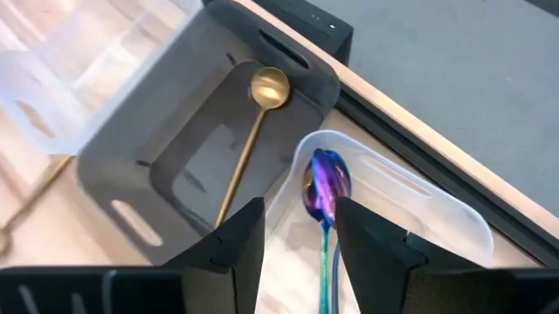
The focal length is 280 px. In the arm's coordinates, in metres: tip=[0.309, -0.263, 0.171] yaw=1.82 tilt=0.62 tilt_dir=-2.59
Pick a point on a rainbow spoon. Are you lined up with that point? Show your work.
Rainbow spoon: pixel (325, 195)
Where the gripper would land, going straight down: (321, 215)
Error right in the picture ≈ 0.004 m
Error up in the picture ≈ 0.015 m
Picture right, in the arm's axes = (cos(yaw), sin(yaw)) = (cos(1.82), sin(1.82)) = (-0.247, 0.969)
Picture up, in the arm's axes = (-sin(yaw), cos(yaw)) = (-0.969, -0.247)
Move = error right · picture right + error up · picture up = 0.004 · (-0.247, 0.969) + 0.015 · (-0.969, -0.247) = (-0.016, 0.000) m
New position = tip + move = (0.309, -0.263) + (-0.016, 0.000) = (0.293, -0.263) m
Distance to move = √((-0.016)² + 0.000²) = 0.016 m
Lined up (within 0.02 m)? 0.016 < 0.02, so yes
